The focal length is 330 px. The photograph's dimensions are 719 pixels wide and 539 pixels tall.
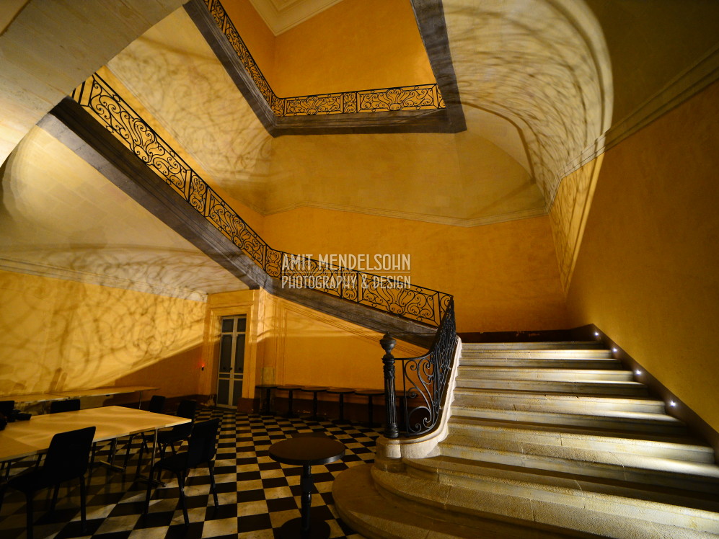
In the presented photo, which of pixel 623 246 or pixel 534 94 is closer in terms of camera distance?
pixel 623 246

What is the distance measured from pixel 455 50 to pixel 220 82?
5.26m

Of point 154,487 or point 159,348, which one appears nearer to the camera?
point 154,487

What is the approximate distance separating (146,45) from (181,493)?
7.27 metres

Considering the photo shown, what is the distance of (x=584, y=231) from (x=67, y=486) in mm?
6836

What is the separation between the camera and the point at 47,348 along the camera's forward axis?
17.2 feet

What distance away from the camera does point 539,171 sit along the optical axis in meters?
6.38

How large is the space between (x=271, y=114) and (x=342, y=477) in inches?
320

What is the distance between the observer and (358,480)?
10.3 feet

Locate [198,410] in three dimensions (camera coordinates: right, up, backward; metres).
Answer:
(-3.61, -3.15, -7.26)

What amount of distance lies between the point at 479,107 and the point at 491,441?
555cm

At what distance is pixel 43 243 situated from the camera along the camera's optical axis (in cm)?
484

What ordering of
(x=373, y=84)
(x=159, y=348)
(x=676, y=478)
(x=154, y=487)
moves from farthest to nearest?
1. (x=373, y=84)
2. (x=159, y=348)
3. (x=154, y=487)
4. (x=676, y=478)

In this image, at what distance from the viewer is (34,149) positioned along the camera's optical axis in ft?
11.9

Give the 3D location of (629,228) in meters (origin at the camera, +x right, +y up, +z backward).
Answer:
(2.79, 0.42, -3.55)

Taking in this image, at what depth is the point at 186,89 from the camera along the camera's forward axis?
682 centimetres

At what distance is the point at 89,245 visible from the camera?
5.18m

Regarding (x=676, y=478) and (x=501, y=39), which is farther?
(x=501, y=39)

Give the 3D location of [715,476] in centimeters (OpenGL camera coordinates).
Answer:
(237, -139, -232)

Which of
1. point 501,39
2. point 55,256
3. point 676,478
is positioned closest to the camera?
point 676,478

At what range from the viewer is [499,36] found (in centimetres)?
414

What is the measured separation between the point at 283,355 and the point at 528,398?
505cm

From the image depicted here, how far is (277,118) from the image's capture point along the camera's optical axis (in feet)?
27.6
